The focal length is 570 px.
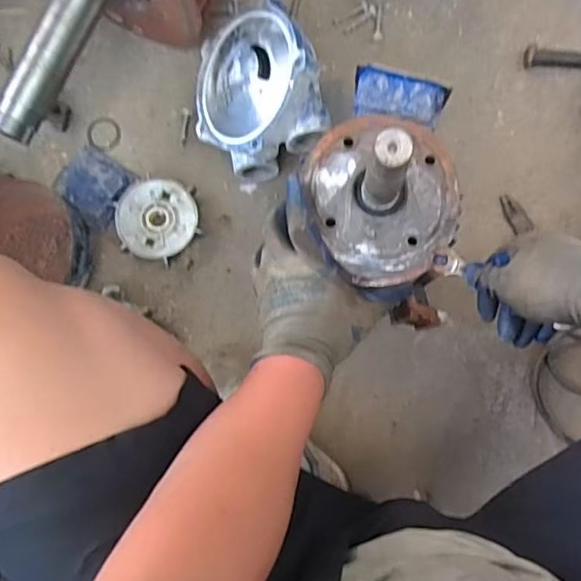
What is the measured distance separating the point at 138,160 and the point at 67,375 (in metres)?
0.608

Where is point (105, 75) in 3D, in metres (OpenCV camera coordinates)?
(-0.293, -0.341, 0.959)

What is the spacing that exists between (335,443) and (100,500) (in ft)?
1.692

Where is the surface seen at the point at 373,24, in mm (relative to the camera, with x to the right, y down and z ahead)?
(135, -419, 923)

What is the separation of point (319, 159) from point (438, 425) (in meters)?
0.494

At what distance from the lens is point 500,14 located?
3.019 feet

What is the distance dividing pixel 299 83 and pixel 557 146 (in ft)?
1.402

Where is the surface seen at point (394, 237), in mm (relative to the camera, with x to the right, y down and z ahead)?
(96, -47, 517)

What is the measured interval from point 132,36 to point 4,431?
0.769m

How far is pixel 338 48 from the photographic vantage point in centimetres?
92.1

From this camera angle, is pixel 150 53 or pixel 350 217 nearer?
pixel 350 217

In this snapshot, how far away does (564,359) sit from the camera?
838 millimetres

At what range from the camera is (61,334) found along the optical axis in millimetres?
390

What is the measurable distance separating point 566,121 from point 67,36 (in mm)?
734

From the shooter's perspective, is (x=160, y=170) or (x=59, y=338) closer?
(x=59, y=338)

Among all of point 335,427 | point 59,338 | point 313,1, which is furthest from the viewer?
point 313,1

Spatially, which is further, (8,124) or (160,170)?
(160,170)

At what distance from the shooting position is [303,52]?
2.482 feet

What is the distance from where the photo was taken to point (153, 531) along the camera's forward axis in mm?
326

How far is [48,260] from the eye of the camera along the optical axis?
36.61 inches

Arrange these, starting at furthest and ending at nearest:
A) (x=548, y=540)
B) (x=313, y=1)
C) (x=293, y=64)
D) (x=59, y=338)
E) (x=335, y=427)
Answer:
(x=313, y=1) > (x=335, y=427) > (x=293, y=64) > (x=548, y=540) > (x=59, y=338)

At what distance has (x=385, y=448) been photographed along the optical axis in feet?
2.753

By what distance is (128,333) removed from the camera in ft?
1.444
